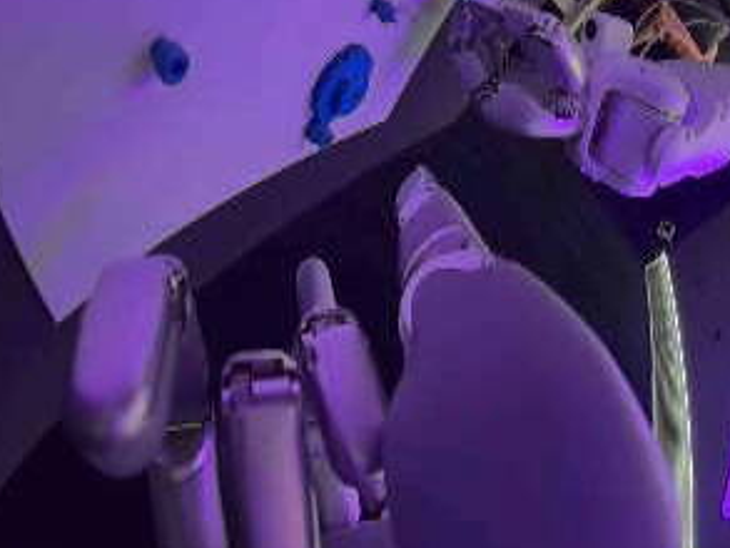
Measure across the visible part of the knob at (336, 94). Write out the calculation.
True span: about 7.7 cm
Edge pixels: (307, 138), (365, 51)
Apparent span = sqrt((365 - 307)^2 + (138 - 51)^2) = 105 px
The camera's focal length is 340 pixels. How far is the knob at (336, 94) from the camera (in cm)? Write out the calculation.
Distance = focal length * true span / apparent span = 340 * 7.7 / 105 = 24.9 cm
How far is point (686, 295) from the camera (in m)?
1.85
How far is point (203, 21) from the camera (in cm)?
10.6
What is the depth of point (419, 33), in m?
0.29
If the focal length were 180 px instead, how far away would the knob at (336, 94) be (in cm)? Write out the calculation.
Distance = focal length * true span / apparent span = 180 * 7.7 / 105 = 13.2 cm
